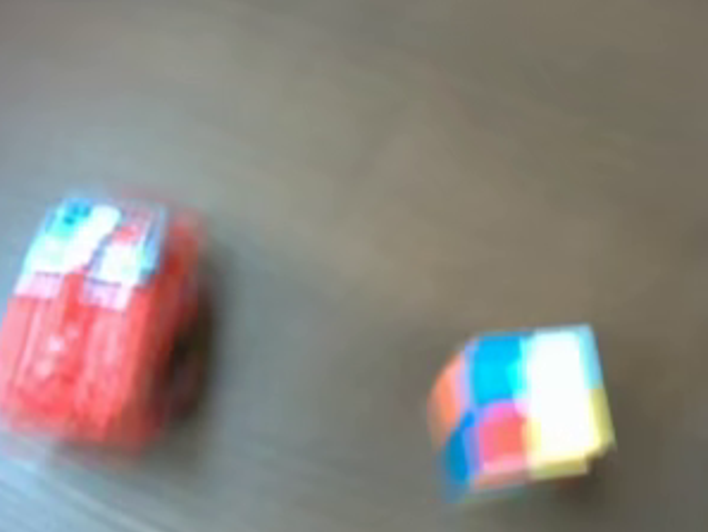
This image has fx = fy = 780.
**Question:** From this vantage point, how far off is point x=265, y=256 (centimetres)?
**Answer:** roughly 37.1cm

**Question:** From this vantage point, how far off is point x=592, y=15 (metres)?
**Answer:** roughly 0.456m

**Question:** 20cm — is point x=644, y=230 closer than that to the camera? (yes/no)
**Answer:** no

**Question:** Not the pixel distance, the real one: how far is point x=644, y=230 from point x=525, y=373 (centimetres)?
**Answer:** roughly 14.1cm

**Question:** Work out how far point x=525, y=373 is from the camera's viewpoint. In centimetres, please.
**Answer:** roughly 30.0cm

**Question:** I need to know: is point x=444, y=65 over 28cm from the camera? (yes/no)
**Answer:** yes

